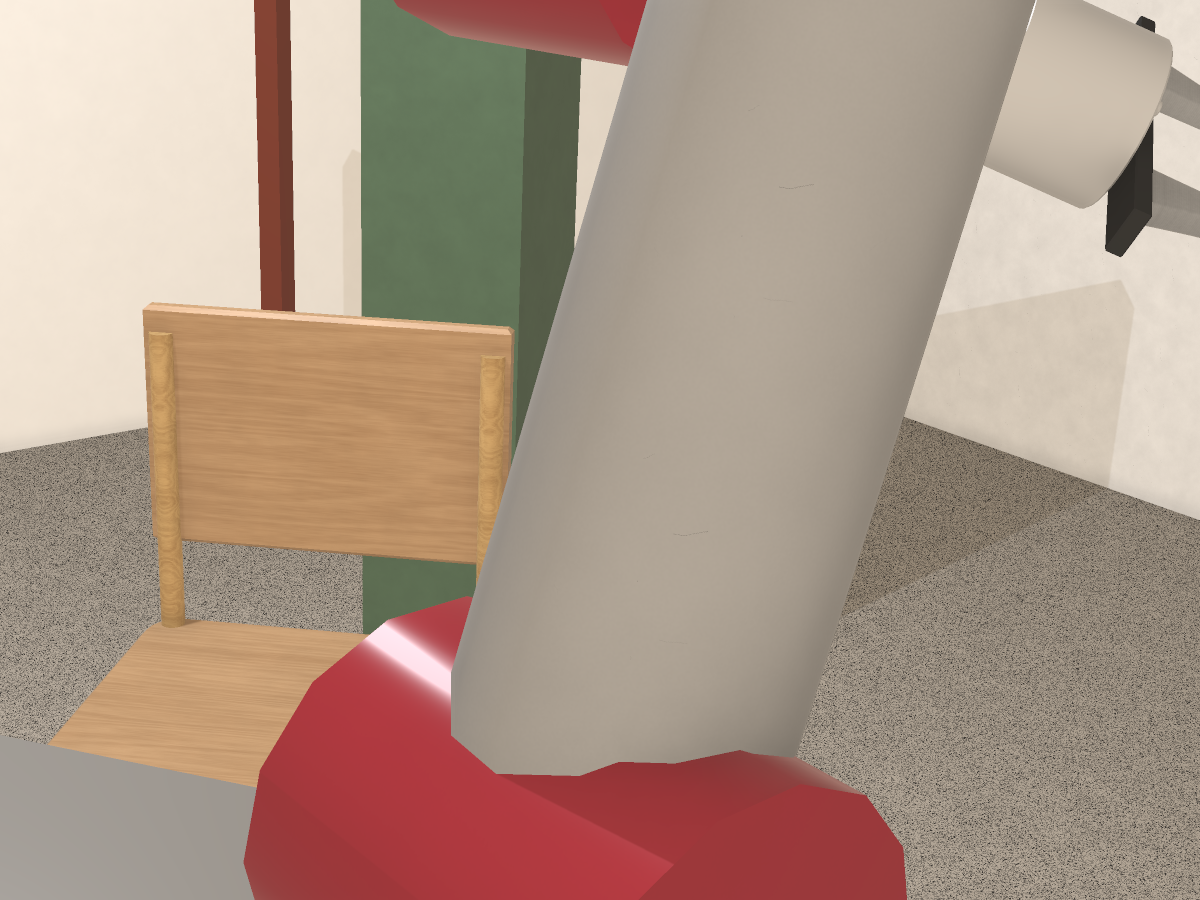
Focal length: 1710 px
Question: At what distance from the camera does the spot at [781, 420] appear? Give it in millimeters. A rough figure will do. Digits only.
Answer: 353

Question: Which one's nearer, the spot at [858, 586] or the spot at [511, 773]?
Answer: spot at [511, 773]

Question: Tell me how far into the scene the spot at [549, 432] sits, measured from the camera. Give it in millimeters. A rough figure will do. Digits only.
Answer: 373

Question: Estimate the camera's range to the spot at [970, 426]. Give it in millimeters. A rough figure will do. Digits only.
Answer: 4326

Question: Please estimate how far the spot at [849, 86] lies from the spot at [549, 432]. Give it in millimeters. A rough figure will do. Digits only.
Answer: 97

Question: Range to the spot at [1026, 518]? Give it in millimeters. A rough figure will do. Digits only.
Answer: 3817

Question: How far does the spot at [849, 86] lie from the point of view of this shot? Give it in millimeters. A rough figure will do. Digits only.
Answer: 345

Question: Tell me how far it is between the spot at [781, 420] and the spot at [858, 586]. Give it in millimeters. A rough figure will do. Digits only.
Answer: 3111

